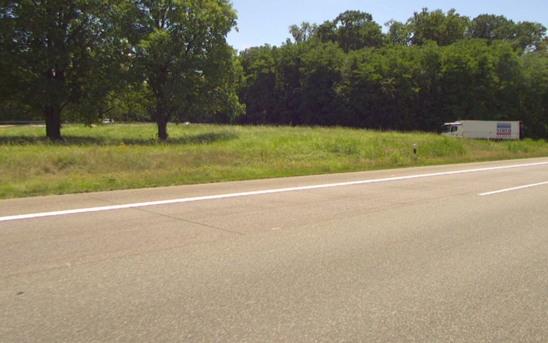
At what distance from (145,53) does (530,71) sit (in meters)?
72.4

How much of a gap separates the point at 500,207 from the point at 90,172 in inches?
485

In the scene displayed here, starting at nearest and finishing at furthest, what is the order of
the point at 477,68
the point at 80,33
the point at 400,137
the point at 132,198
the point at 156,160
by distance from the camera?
1. the point at 132,198
2. the point at 156,160
3. the point at 80,33
4. the point at 400,137
5. the point at 477,68

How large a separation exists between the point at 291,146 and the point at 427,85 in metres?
59.0

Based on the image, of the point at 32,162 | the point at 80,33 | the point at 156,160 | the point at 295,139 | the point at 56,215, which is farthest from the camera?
the point at 80,33

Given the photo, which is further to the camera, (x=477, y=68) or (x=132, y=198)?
(x=477, y=68)

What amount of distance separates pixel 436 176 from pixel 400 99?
2537 inches

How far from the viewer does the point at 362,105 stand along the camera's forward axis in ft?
258

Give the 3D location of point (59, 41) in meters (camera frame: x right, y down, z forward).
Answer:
(-16.15, -9.33, 34.20)

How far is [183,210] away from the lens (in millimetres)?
9265

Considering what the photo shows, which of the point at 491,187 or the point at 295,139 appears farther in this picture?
the point at 295,139

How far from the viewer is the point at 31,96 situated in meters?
29.6

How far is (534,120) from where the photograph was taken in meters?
82.4

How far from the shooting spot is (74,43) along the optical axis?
117 ft

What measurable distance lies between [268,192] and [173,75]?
19846mm

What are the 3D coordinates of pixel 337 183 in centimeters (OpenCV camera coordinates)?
(188, 34, 1471)

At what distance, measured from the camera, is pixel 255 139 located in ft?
98.2

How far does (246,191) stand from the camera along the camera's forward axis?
42.4 ft

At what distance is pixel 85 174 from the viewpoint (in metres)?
13.0

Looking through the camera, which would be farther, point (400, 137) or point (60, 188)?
point (400, 137)

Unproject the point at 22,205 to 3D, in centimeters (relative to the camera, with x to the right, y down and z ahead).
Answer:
(-514, 68, 950)

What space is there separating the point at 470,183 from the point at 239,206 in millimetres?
8157

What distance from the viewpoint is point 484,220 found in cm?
873
